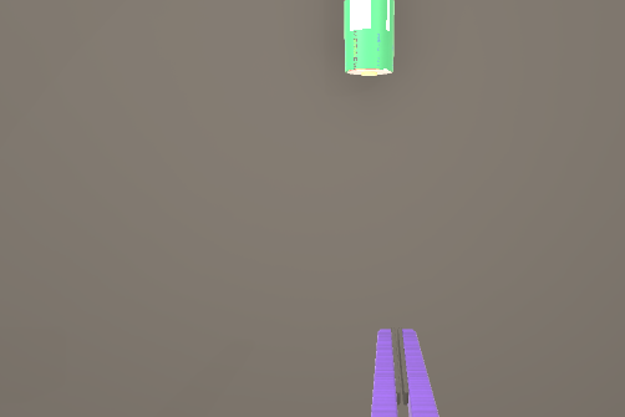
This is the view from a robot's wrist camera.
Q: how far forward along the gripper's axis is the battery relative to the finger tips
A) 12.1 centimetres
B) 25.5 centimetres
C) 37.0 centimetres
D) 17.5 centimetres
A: A
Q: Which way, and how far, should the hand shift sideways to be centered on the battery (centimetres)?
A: left: 0.9 centimetres
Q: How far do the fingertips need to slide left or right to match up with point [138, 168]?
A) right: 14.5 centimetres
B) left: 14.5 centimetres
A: B
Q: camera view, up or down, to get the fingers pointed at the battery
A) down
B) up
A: B
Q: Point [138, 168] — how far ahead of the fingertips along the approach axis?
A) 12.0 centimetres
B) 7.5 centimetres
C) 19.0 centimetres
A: A
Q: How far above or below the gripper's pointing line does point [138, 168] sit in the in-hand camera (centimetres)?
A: up: 0.9 centimetres
